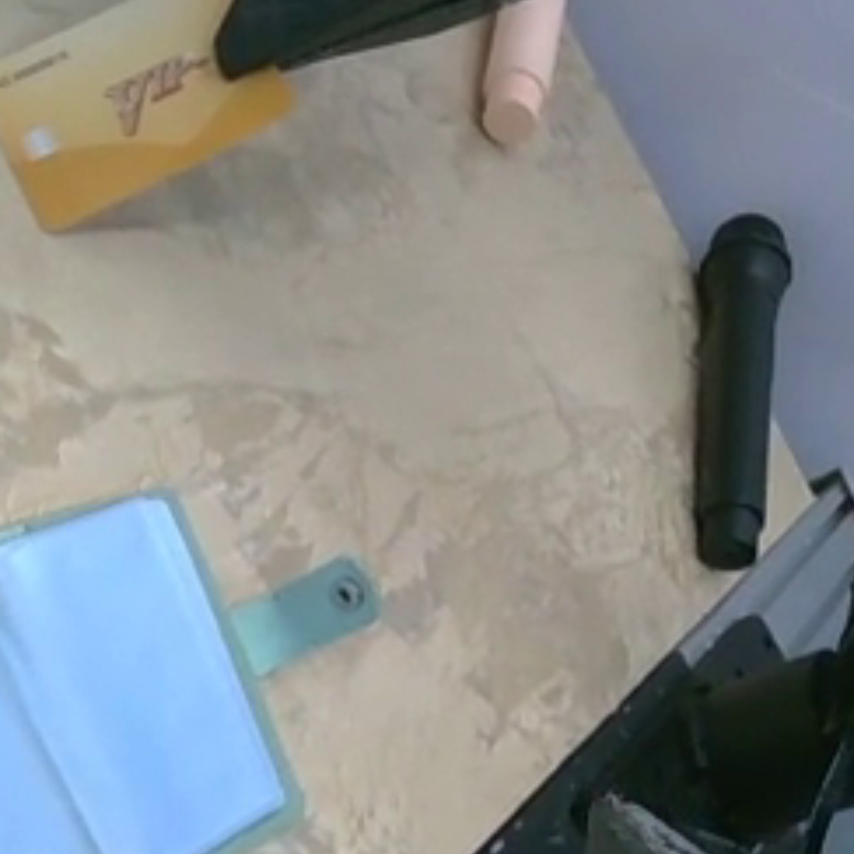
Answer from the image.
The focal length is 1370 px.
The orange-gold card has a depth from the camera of 409 mm.
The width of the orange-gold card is 68 mm.
